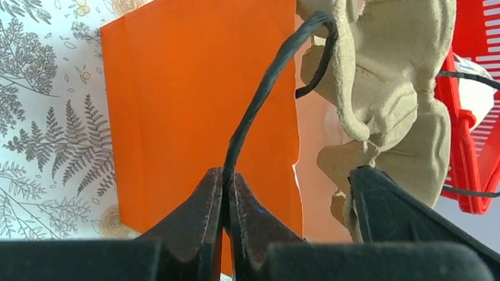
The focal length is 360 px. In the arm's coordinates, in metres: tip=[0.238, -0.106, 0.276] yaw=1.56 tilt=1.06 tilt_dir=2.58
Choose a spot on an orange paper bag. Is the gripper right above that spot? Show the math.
Orange paper bag: pixel (188, 56)
Where the gripper would land: (41, 147)
Offset right in the picture ≈ 0.047 m
Offset up in the picture ≈ 0.069 m
Picture right, in the arm's axes = (cos(yaw), sin(yaw)) = (cos(1.56), sin(1.56)) = (0.011, 1.000)
Picture up, in the arm's axes = (-sin(yaw), cos(yaw)) = (-1.000, 0.011)
Move = offset right × picture right + offset up × picture up = 0.047 × (0.011, 1.000) + 0.069 × (-1.000, 0.011) = (-0.068, 0.048) m
New position = tip + move = (0.238, -0.106) + (-0.068, 0.048) = (0.170, -0.058) m
Distance to move = √((-0.068)² + 0.048²) = 0.083 m
Lined up (within 0.02 m)? 0.083 ≥ 0.02, so no
